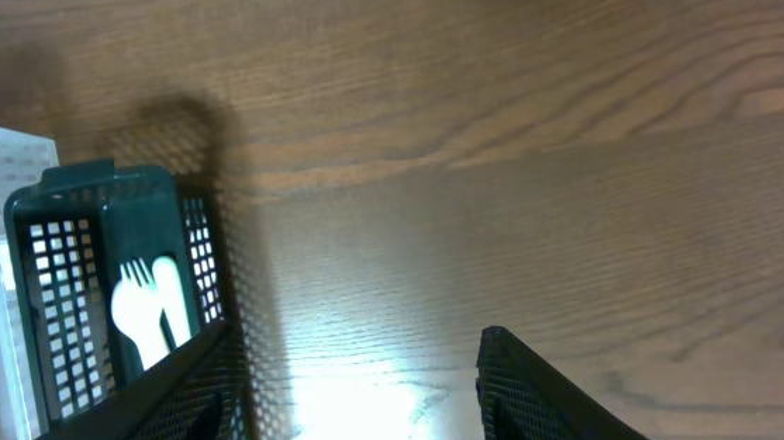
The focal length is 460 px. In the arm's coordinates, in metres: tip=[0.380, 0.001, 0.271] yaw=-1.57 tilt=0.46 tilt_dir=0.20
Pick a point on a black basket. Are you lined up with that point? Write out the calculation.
Black basket: pixel (103, 215)
Going straight down, the gripper lands at: (393, 240)
Offset right in the picture ~ -0.251 m
Offset up in the picture ~ 0.019 m
Picture right, in the arm's axes = (cos(yaw), sin(yaw)) = (cos(-1.57), sin(-1.57)) = (0.001, -1.000)
Picture up, in the arm's axes = (-sin(yaw), cos(yaw)) = (1.000, 0.001)
Move = offset right * picture right + offset up * picture up = -0.251 * (0.001, -1.000) + 0.019 * (1.000, 0.001) = (0.019, 0.251) m
Target = tip + move = (0.380, 0.001) + (0.019, 0.251) = (0.399, 0.252) m
Length of the move = sqrt(0.019**2 + 0.251**2) = 0.252 m
Lined up (within 0.02 m)? 0.252 >= 0.02, so no
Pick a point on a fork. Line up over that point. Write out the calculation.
Fork: pixel (134, 294)
Going straight down, the gripper lands at: (393, 240)
Offset right in the picture ~ -0.219 m
Offset up in the picture ~ -0.048 m
Picture right, in the arm's axes = (cos(yaw), sin(yaw)) = (cos(-1.57), sin(-1.57)) = (0.001, -1.000)
Picture up, in the arm's axes = (-sin(yaw), cos(yaw)) = (1.000, 0.001)
Move = offset right * picture right + offset up * picture up = -0.219 * (0.001, -1.000) + (-0.048) * (1.000, 0.001) = (-0.048, 0.219) m
Target = tip + move = (0.380, 0.001) + (-0.048, 0.219) = (0.332, 0.220) m
Length of the move = sqrt((-0.048)**2 + 0.219**2) = 0.224 m
Lined up before moving (within 0.02 m)? 0.224 >= 0.02, so no
